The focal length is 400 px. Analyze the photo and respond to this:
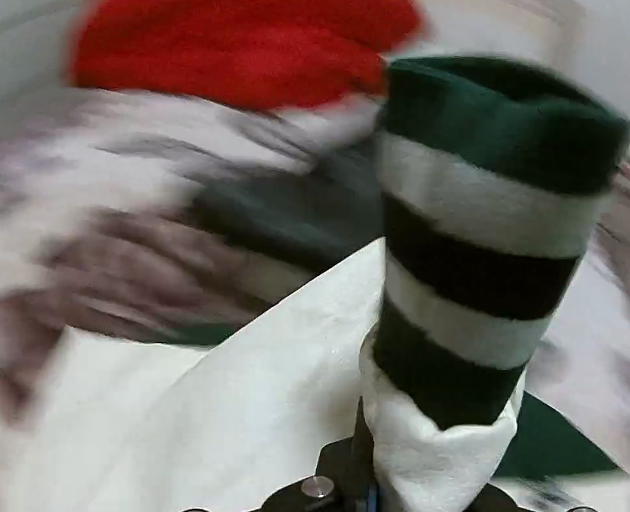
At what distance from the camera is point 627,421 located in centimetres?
38.8

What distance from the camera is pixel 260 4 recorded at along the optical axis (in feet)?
2.643

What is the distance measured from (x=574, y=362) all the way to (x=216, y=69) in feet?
2.855

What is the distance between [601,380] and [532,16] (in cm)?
124.9

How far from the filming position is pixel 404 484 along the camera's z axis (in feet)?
0.207

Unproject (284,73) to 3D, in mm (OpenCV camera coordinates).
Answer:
(-79, -400, 821)

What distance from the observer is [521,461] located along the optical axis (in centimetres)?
32.7

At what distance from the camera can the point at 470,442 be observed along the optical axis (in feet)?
0.194

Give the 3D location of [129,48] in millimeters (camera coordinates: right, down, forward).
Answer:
(-455, -494, 792)

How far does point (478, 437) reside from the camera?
59 mm

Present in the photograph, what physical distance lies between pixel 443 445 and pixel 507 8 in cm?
148.2

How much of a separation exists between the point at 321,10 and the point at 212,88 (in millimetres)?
329

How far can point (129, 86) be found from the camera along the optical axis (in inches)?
32.26

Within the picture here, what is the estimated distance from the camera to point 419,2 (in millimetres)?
1129

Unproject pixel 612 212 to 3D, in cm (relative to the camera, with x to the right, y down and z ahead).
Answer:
(102.2, -18.4, 112.9)

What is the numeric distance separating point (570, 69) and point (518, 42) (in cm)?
25.8

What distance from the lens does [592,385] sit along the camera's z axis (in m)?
0.429

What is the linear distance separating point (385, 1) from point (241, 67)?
16.89 inches
